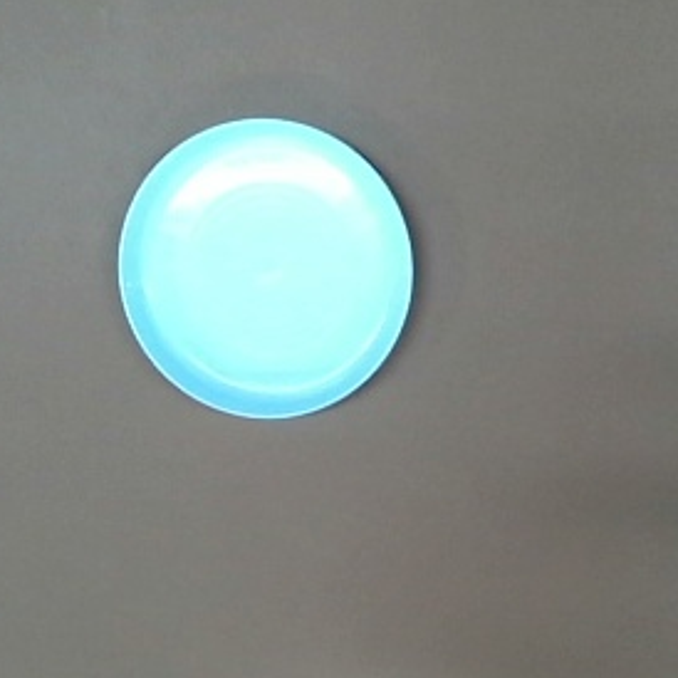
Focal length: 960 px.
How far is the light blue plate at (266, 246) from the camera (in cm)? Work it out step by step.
Actual size ≈ 18.4 cm
Edge pixels: (266, 120), (266, 416)
Apparent size = 416 - 120 = 296 px
Distance from the camera = focal length * actual size / apparent size = 960 * 18.4 / 296 = 59.7 cm
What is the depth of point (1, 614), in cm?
66.5
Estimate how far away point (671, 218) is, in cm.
59.2
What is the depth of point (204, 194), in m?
0.600
